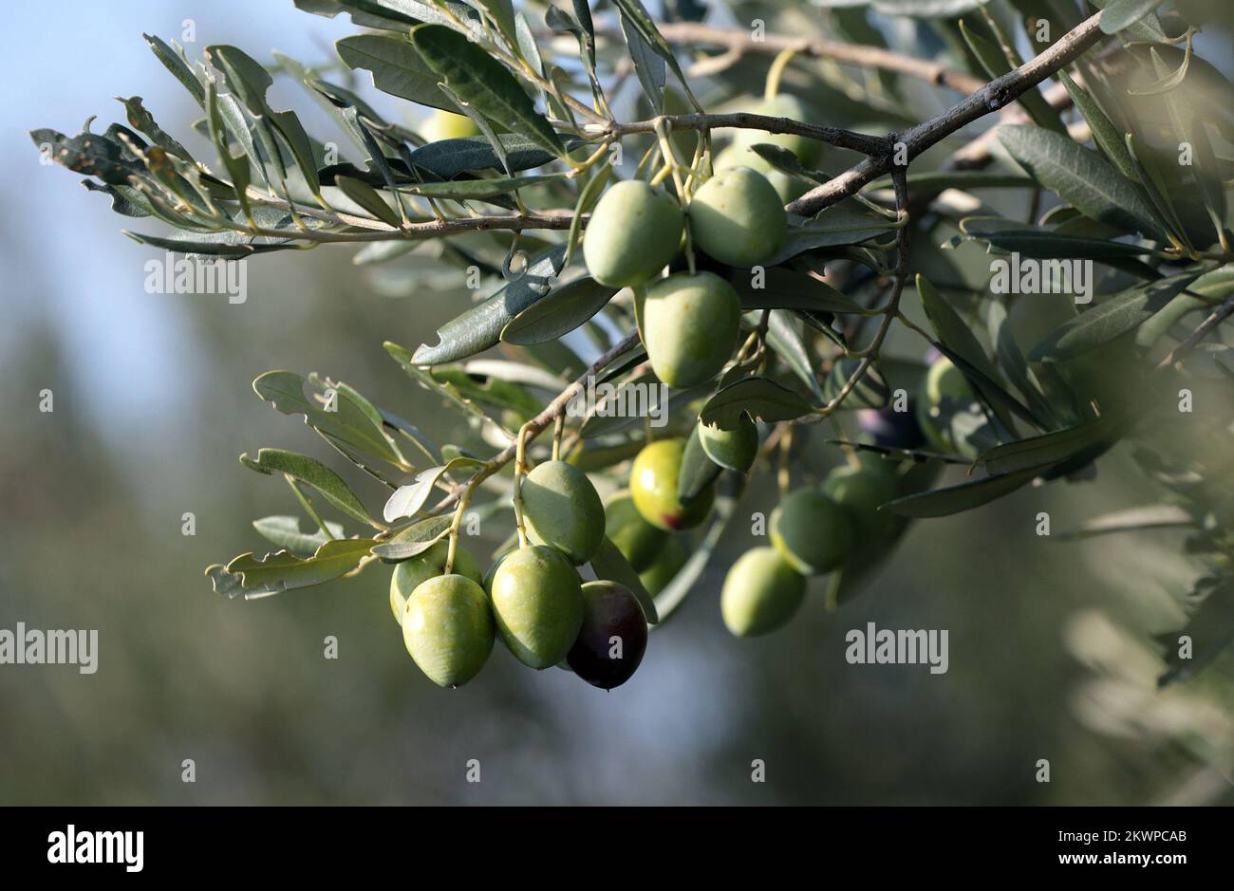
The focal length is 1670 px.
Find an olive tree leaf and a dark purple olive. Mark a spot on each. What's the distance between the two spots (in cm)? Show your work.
Olive tree leaf: at (1110, 319), depth ≈ 33.8 cm
Dark purple olive: at (608, 636), depth ≈ 30.8 cm
Gap across the image ≈ 11.8 cm
Depth gap = 33.8 - 30.8 = 3.0 cm
Total distance = √(gap across the image² + depth gap²) = √(11.8² + 3.0²) = 12.2 cm
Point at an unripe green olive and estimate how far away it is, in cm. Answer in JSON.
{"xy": [537, 604], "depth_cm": 29.0}
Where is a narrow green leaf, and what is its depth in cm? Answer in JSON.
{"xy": [1080, 177], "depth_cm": 33.5}
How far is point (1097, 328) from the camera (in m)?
0.338
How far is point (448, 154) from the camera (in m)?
0.307
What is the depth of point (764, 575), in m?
0.438
